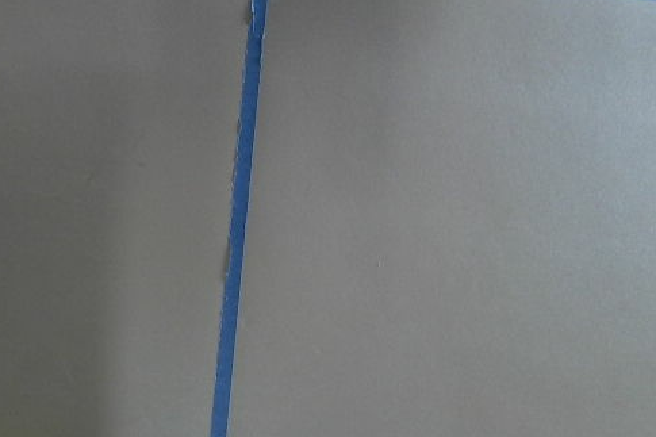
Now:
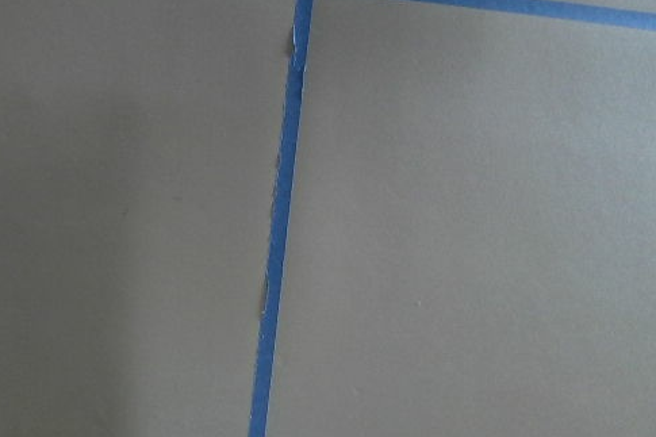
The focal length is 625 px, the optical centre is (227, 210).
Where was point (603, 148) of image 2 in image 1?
[557, 109]
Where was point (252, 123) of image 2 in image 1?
[212, 90]
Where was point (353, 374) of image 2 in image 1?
[316, 334]
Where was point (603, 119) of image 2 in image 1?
[556, 82]
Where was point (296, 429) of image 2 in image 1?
[261, 390]
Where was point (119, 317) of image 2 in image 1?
[85, 281]
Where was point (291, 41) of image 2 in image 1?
[249, 9]
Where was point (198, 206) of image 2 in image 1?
[161, 171]
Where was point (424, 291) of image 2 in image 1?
[384, 252]
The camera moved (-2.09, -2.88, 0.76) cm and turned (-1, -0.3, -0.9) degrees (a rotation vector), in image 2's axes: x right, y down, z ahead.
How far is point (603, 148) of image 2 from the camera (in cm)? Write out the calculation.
Match in image 1: (557, 109)
Lens distortion: small
With the camera's turn undone = (557, 109) rotated by (1, 0.3, 0.9) degrees = (564, 103)
Parallax in y = 103 − 148 = -45 px
Pixels from centre = 103 − 210 = -107 px
Depth = (focal length × move down − pixels from centre × move ahead) ÷ parallax = (625 × (-2.88) − (-107) × 0.76) ÷ (-45) = (-1800 − (-81.32)) ÷ (-45) = -1718.68 ÷ (-45) = 38.2 cm
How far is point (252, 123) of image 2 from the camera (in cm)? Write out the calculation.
Match in image 1: (212, 90)
Lens distortion: small
With the camera's turn undone = (212, 90) rotated by (1, 0.3, 0.9) degrees = (217, 78)
Parallax in y = 78 − 123 = -45 px
Pixels from centre = 78 − 210 = -132 px
Depth = (focal length × move down − pixels from centre × move ahead) ÷ parallax = (625 × (-2.88) − (-132) × 0.76) ÷ (-45) = (-1800 − (-100.32)) ÷ (-45) = -1699.68 ÷ (-45) = 37.8 cm
